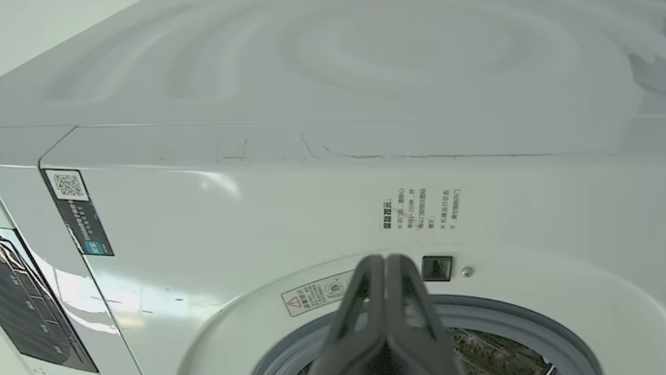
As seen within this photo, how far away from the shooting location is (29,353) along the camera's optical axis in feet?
1.380

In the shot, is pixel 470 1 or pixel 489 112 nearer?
pixel 489 112

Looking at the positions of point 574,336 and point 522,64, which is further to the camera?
point 522,64

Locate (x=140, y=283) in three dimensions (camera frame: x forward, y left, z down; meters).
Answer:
(0.347, 0.136, 0.069)

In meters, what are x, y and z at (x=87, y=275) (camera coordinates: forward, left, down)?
(0.349, 0.173, 0.063)

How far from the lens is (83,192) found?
31.0 centimetres

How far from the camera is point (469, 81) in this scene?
38.5cm

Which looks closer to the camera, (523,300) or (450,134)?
(450,134)

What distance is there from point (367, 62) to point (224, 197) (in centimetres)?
20.7

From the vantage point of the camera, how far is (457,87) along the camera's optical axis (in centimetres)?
37.4

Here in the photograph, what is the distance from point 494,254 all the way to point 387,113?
0.125 m

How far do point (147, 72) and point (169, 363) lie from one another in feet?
0.819

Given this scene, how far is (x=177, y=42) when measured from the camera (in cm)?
53.1

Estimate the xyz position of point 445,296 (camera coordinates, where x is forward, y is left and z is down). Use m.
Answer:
(0.357, -0.087, 0.083)

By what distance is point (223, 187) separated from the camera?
0.979 feet

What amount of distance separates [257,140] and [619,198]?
0.743ft

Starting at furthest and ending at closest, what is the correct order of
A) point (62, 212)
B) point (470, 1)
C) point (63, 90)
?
point (470, 1), point (63, 90), point (62, 212)

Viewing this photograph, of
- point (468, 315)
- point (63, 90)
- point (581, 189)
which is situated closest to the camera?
point (581, 189)

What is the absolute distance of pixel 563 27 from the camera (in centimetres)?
53.1

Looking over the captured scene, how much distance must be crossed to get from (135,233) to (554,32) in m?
0.456

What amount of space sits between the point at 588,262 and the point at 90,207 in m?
0.326

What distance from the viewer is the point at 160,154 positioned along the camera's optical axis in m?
0.302

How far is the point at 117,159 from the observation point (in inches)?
11.90
